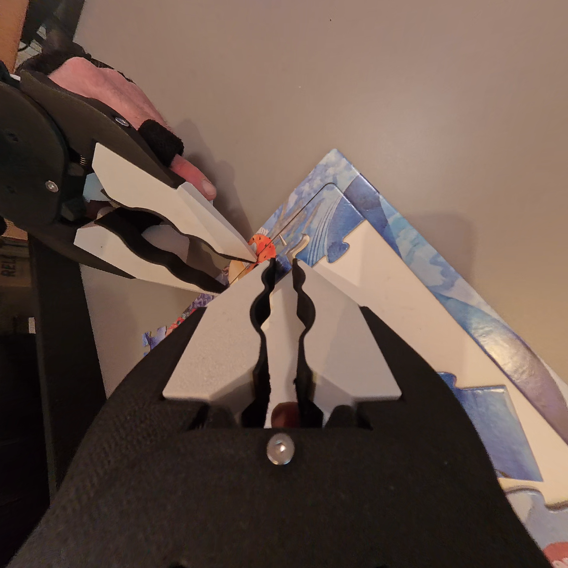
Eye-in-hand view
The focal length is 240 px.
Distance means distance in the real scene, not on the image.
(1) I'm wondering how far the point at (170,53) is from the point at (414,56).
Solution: The 3D distance between the point at (414,56) and the point at (170,53) comes to 268 millimeters.
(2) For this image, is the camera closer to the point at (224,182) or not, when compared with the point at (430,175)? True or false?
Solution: false
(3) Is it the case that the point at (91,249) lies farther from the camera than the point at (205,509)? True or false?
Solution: true
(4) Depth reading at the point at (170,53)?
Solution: The distance from the camera to the point at (170,53) is 257 millimeters.
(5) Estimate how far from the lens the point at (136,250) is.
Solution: The point at (136,250) lies at roughly 155 millimeters from the camera.
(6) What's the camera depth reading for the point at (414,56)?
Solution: The point at (414,56) is at a depth of 122 millimeters.
